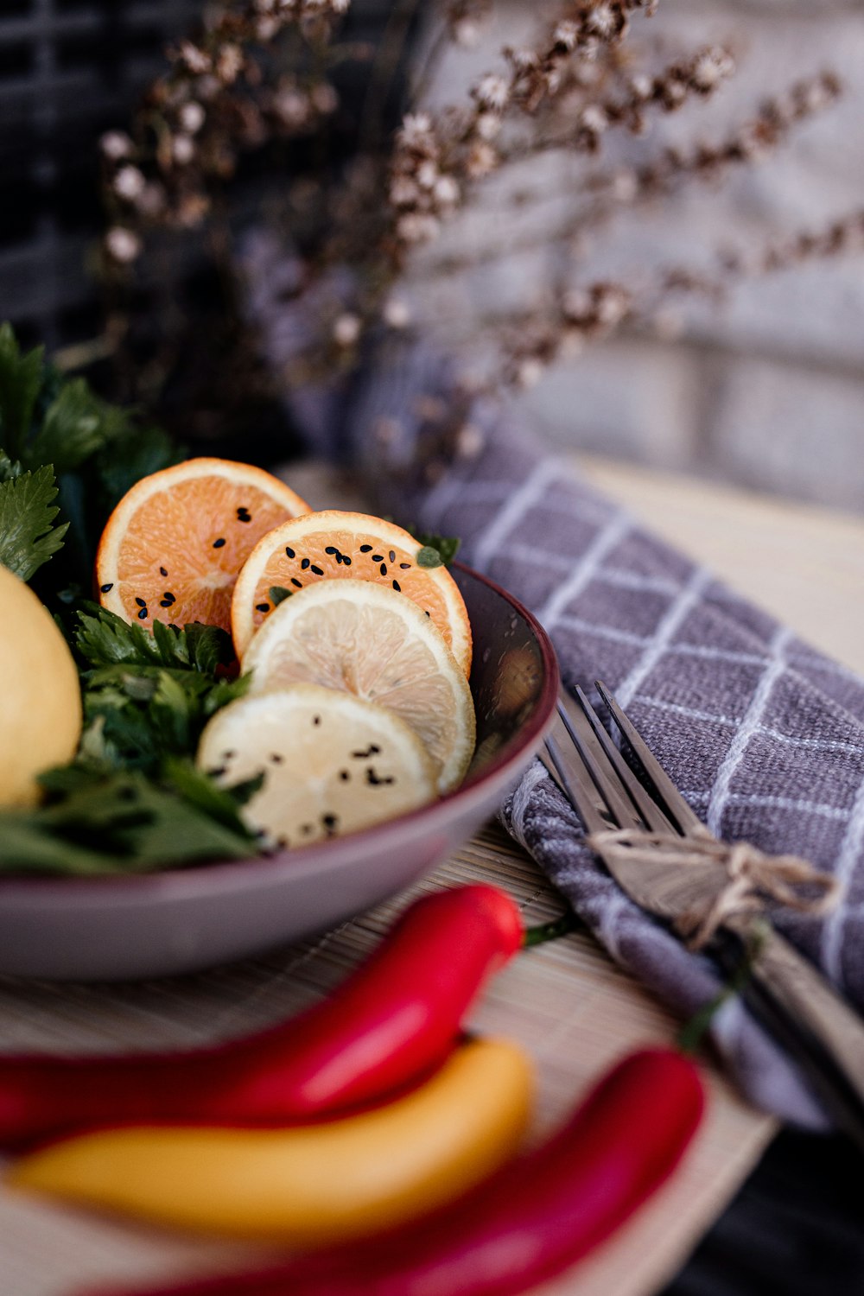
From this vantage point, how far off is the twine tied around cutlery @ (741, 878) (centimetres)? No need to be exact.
Maybe 43 centimetres.
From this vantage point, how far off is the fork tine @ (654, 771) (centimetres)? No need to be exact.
Maybe 47 centimetres.
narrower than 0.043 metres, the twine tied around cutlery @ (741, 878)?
Yes
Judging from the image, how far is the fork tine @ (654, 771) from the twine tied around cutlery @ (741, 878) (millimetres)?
Around 53 millimetres, point to point.
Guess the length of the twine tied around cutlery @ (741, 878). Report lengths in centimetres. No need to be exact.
Looks like 6 centimetres.
